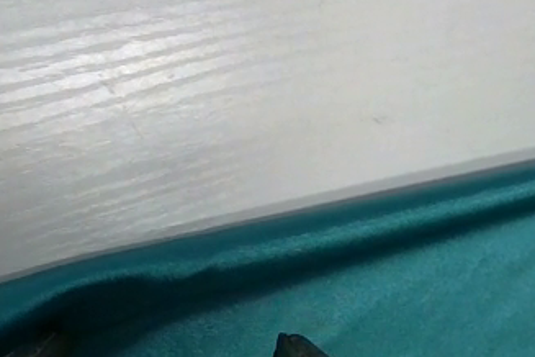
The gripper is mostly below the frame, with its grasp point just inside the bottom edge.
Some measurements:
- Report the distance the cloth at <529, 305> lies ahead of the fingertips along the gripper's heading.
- Roughly 5.7 centimetres.
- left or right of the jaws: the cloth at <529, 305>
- I'd say right.
